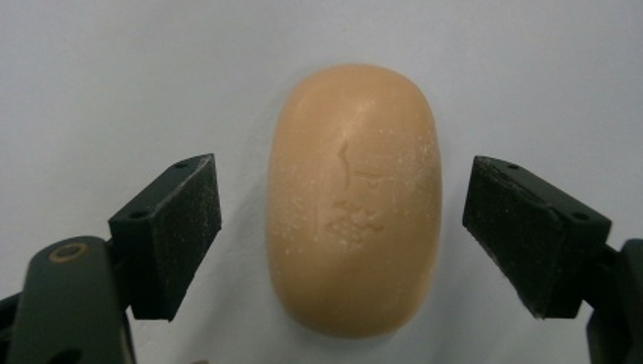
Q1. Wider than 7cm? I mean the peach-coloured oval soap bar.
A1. no

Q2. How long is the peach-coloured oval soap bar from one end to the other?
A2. 8.9cm or so.

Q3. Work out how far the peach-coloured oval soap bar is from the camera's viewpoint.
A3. 10.1cm or so.

